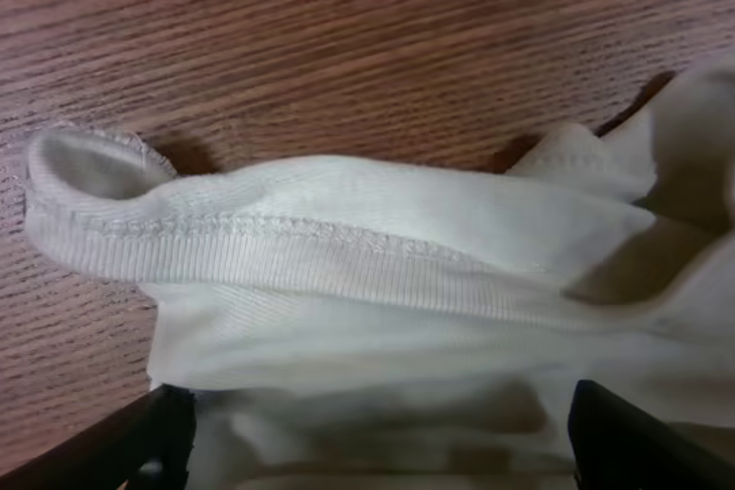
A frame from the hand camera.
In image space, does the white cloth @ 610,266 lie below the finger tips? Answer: No.
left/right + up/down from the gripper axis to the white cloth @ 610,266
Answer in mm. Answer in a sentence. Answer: Aligning the claw with the white cloth @ 610,266 in the gripper frame takes 55 mm to the right and 21 mm up.
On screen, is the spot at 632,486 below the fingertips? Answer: Yes.
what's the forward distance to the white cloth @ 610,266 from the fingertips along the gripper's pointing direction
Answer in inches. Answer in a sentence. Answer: To be level with the white cloth @ 610,266, the gripper must still advance 0.9 in.
